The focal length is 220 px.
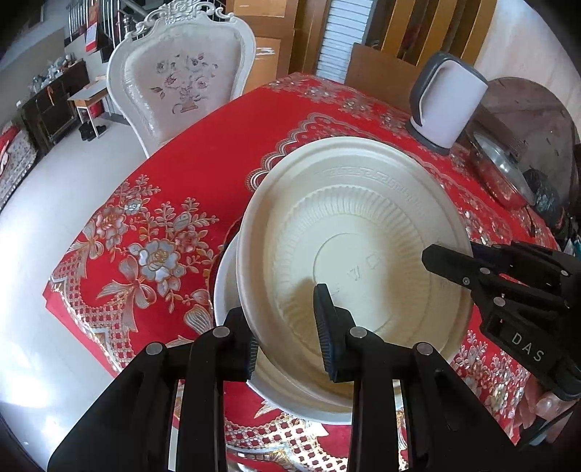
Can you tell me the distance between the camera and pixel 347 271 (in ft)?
0.457

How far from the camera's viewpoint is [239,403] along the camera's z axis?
0.151 metres

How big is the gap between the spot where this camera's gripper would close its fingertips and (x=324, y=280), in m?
0.024

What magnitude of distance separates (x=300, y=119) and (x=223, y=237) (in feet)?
0.941

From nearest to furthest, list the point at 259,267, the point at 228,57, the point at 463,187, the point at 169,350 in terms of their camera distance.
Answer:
the point at 169,350
the point at 259,267
the point at 463,187
the point at 228,57

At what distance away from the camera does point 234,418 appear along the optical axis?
0.143 metres

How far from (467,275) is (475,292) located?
0.038ft

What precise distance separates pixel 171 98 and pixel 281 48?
59.6 centimetres

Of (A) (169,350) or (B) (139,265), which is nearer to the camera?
(A) (169,350)

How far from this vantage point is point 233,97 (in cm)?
66.6

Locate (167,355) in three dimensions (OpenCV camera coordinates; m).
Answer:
(-0.044, 0.044, 0.066)

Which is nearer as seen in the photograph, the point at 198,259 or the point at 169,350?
the point at 169,350

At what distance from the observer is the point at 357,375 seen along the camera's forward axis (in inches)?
2.58

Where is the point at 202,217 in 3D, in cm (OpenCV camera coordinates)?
(-9.8, -2.4, 24.4)

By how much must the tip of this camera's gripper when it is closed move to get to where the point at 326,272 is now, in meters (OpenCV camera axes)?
(0.024, -0.013, 0.005)

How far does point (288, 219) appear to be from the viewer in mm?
127

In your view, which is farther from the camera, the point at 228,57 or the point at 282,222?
the point at 228,57

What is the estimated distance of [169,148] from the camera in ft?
1.000

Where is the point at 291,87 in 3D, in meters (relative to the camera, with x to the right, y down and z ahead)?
(0.011, -0.386, 0.485)

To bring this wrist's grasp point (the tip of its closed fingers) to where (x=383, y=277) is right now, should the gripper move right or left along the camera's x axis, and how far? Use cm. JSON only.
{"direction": "right", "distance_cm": 6.6}

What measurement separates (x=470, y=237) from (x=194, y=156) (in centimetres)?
47.1

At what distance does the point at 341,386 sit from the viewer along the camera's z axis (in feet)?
0.269

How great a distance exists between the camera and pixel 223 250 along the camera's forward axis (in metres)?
0.227

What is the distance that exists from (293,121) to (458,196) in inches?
14.12

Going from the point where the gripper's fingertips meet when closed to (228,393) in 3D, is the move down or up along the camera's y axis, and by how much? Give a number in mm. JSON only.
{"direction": "down", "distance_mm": 99}

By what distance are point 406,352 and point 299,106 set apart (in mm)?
480

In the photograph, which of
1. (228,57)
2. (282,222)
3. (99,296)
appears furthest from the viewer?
(228,57)
